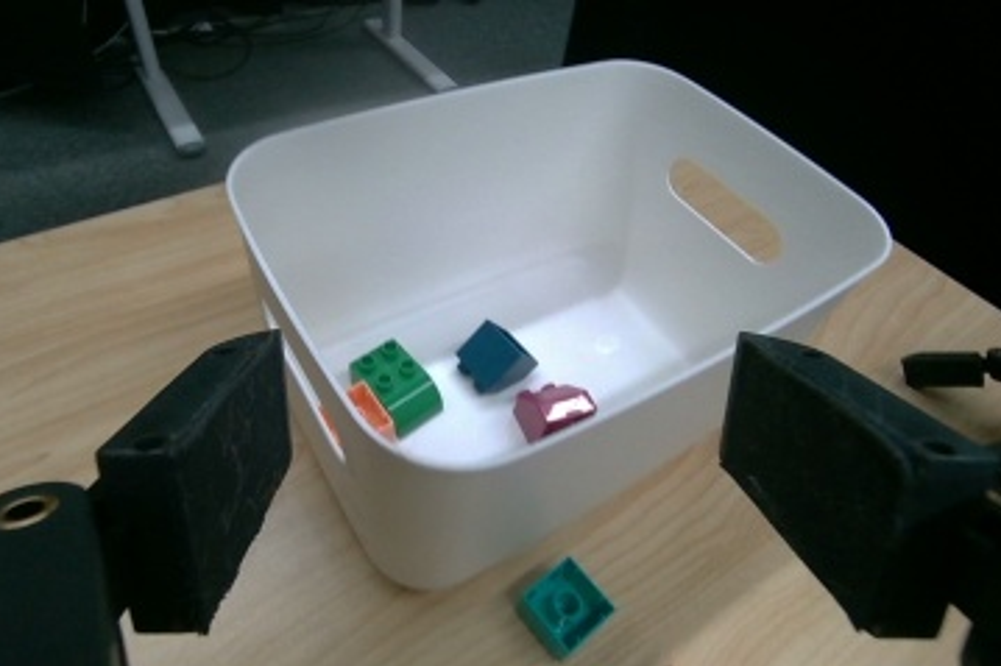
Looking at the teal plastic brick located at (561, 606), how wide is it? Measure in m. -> Something like 0.04 m.
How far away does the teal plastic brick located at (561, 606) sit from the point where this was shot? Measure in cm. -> 28 cm.
